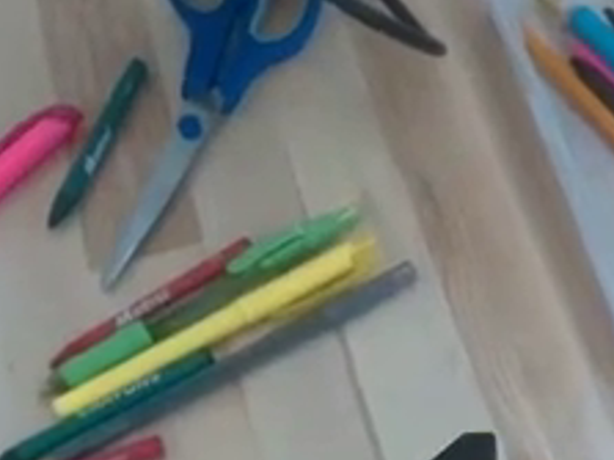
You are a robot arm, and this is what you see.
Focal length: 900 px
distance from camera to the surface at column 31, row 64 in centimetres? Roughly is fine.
45 cm
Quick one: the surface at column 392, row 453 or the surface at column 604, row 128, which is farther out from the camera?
The surface at column 604, row 128
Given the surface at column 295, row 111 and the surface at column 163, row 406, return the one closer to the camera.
The surface at column 163, row 406
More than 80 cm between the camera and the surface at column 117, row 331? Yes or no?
No
